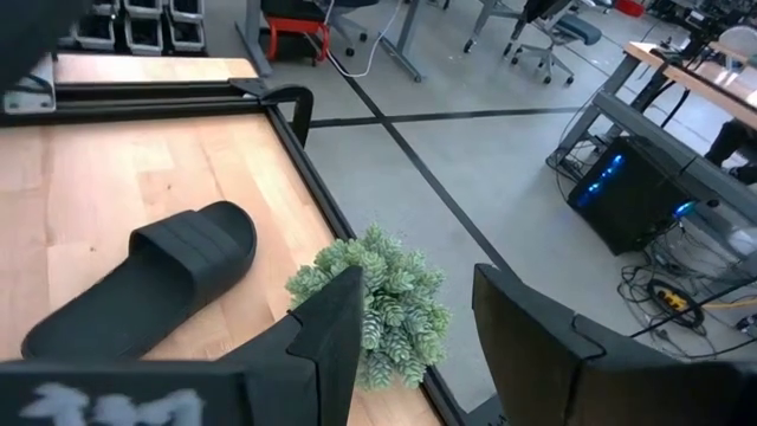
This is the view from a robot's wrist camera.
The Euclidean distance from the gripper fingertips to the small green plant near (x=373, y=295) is 22cm.
